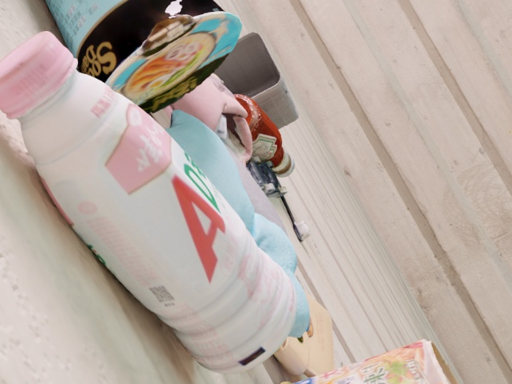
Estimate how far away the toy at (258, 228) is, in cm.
48.0
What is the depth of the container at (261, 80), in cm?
94.5
